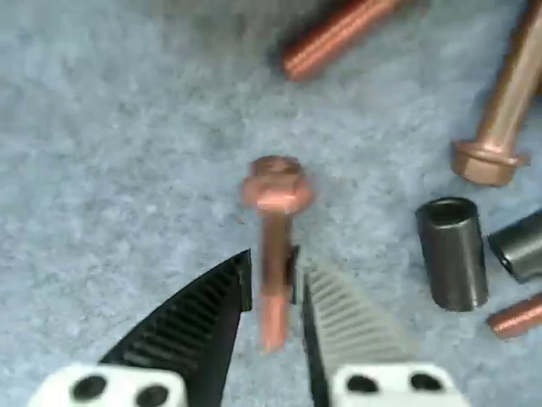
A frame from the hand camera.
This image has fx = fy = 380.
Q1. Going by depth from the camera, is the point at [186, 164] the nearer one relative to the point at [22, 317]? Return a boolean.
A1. true

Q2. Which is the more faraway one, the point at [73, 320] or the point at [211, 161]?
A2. Looks like the point at [73, 320].

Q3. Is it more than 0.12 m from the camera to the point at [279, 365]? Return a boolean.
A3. true

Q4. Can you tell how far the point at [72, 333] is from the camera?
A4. About 0.152 m from the camera.

